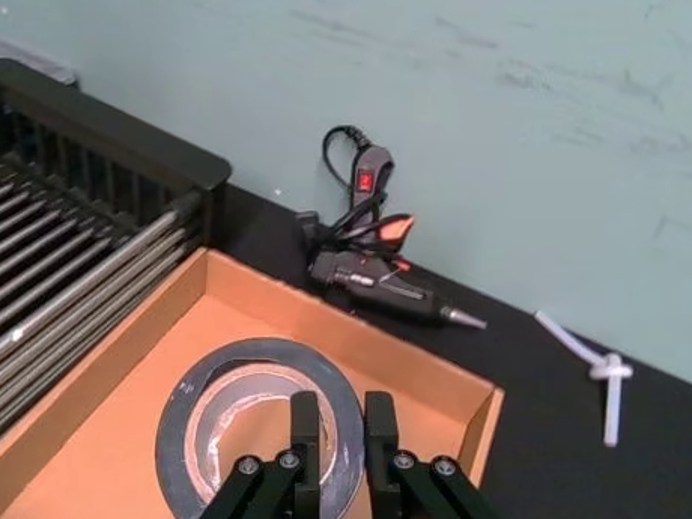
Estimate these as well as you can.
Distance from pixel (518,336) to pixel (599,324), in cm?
5.7 cm.
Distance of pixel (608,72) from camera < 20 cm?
No.
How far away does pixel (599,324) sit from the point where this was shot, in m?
0.423 m.
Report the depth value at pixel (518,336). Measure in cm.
42.5 cm.
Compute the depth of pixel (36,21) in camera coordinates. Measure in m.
0.491 m.
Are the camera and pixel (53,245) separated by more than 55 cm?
No.
